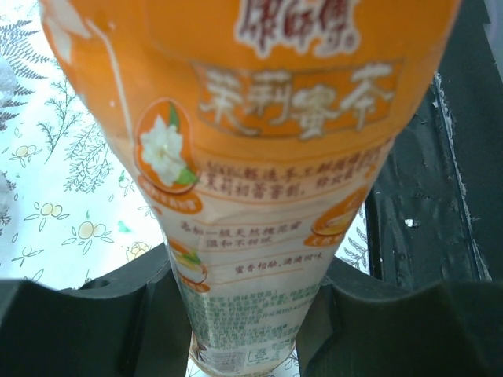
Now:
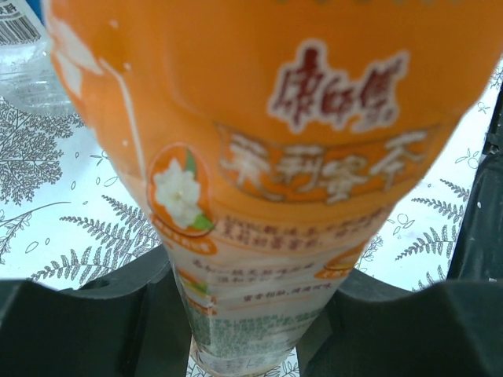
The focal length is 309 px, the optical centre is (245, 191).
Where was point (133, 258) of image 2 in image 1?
hidden
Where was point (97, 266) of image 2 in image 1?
hidden
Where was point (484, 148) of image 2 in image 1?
hidden
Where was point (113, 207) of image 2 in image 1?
hidden
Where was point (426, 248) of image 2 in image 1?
hidden
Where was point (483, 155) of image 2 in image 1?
hidden
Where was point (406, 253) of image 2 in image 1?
hidden
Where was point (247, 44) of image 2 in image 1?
out of view
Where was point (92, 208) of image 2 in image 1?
hidden
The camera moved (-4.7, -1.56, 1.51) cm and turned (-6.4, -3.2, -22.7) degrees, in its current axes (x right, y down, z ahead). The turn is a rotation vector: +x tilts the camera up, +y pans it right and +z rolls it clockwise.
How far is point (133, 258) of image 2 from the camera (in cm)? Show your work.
In image 1: hidden, so can't triangulate
Depth ≈ 18.6 cm
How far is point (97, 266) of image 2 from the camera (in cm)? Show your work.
In image 1: hidden, so can't triangulate
Depth ≈ 18.4 cm
